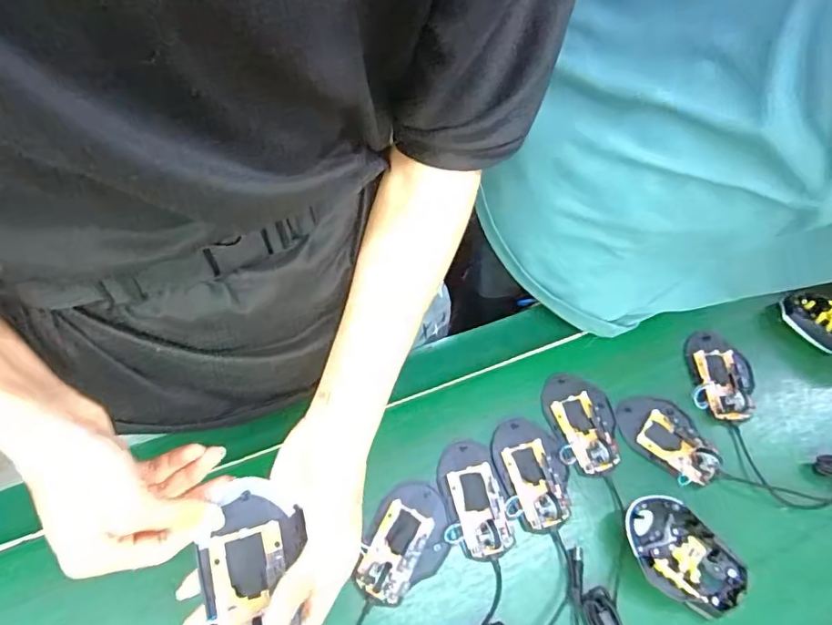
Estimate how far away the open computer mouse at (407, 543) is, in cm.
48.3
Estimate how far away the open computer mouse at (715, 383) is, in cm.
60.9
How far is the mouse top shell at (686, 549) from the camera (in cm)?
48.4
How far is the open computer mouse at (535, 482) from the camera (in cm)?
53.0
